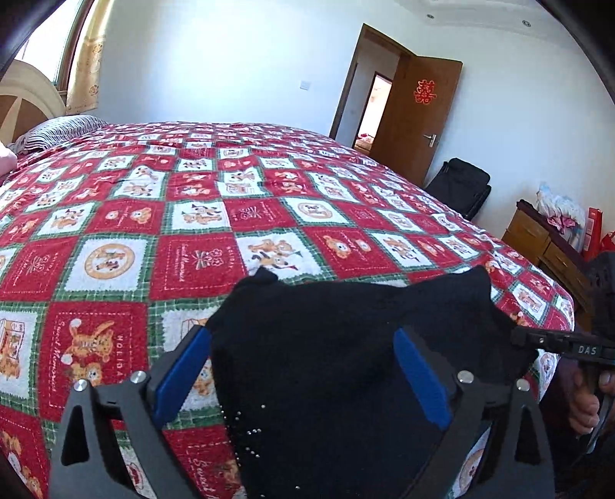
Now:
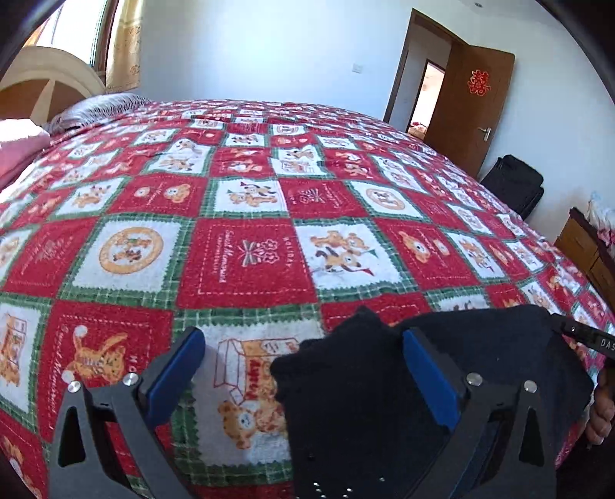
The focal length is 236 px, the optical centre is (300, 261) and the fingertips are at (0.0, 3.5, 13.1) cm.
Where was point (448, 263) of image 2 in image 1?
[368, 257]
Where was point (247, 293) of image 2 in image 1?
[200, 287]
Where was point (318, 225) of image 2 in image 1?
[254, 236]
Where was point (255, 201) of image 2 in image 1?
[204, 220]
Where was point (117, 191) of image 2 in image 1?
[91, 214]
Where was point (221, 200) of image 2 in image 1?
[176, 220]
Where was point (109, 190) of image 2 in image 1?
[83, 214]
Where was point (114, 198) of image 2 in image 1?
[89, 220]
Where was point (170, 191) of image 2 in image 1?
[135, 214]
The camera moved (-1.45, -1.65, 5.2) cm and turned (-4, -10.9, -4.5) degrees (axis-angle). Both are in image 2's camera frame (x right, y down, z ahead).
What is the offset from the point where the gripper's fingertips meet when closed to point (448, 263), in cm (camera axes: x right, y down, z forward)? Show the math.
Same point in image 1: (368, 257)
Lens distortion: too large to triangulate
Depth ≈ 20.1 cm
Right of the camera ≈ 14.7 cm
Down from the camera ≈ 0.2 cm
Offset = (right, down, depth) − fingertips = (14.7, 0.2, 20.1) − (0.0, 3.5, 13.1) = (14.7, -3.3, 7.0) cm
Is that point where the fingertips would close? no
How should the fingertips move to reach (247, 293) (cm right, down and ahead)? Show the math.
Same point in image 1: (200, 287)
Lens distortion: small
Without the rotation = (200, 287) rotated by (4, 10.9, 4.5) degrees = (249, 264)
Shift in y = 264 − 293 = -29 px
Pixels from centre = 264 − 261 = 3 px
Depth = (focal length × move down − pixels from centre × move ahead) ÷ shift = (236 × (-1.65) − 3 × 5.2) ÷ (-29) = (-389.4 − 15.6) ÷ (-29) = -405 ÷ (-29) = 14.0 cm
Right of the camera = (x − centre x) × depth ÷ focal length = (247 − 300) × 14.0 ÷ 236 = -3.1 cm
Down from the camera = (y − centre y) × depth ÷ focal length = (293 − 261) × 14.0 ÷ 236 = 1.9 cm
Offset = (right, down, depth) − fingertips = (-3.1, 1.9, 14.0) − (0.0, 3.5, 13.1) = (-3.1, -1.6, 0.9) cm
Is that point where the fingertips would close? maybe
